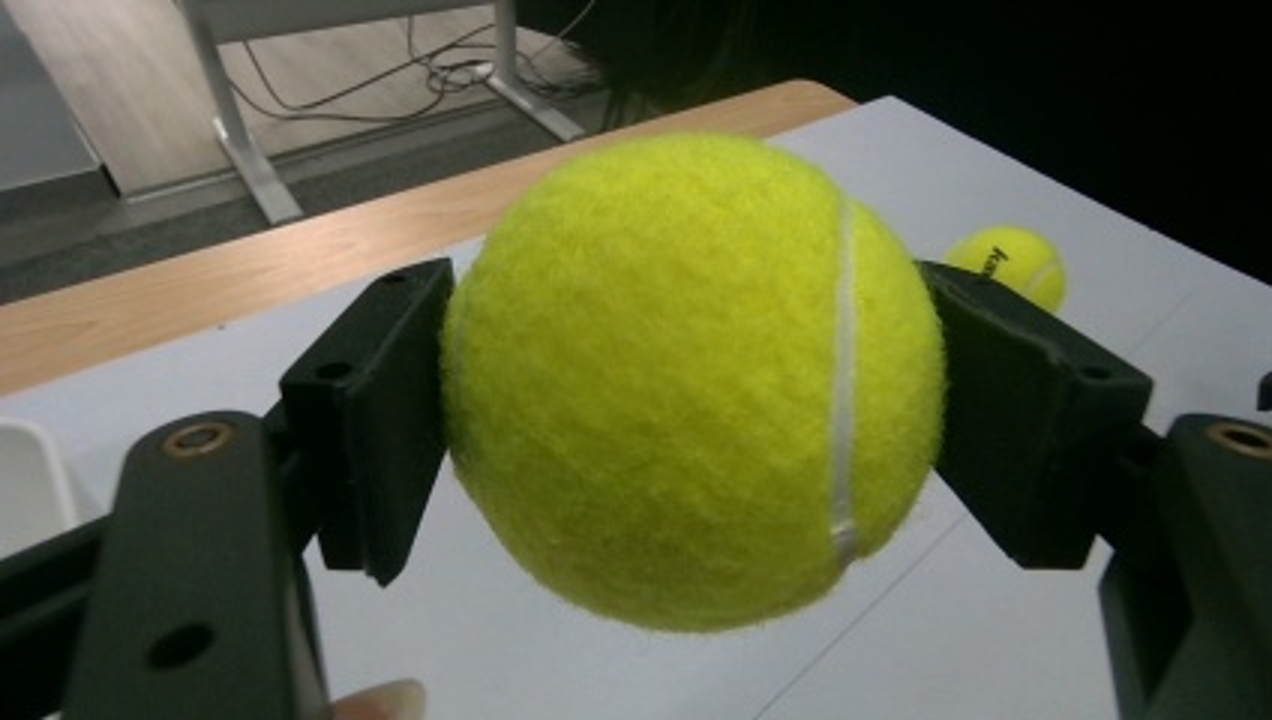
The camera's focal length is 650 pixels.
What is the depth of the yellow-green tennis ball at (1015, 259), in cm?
33.4
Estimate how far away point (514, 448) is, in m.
0.080
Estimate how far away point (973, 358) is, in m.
0.091
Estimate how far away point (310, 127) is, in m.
1.777
